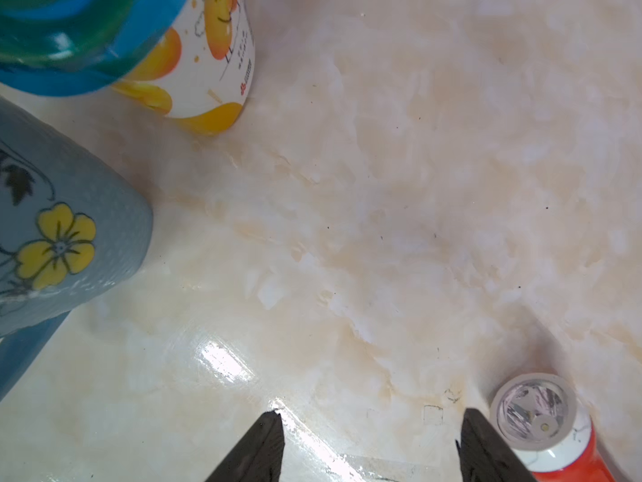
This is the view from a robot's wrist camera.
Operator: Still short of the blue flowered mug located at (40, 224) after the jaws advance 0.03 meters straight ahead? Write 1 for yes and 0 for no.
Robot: 0
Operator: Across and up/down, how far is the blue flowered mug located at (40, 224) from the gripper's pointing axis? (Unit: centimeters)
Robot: It's 9.0 centimeters to the left and 5.9 centimeters up in the gripper's frame.
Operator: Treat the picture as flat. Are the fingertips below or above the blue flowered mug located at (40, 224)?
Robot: The fingertips appear below the blue flowered mug located at (40, 224) in the picture.
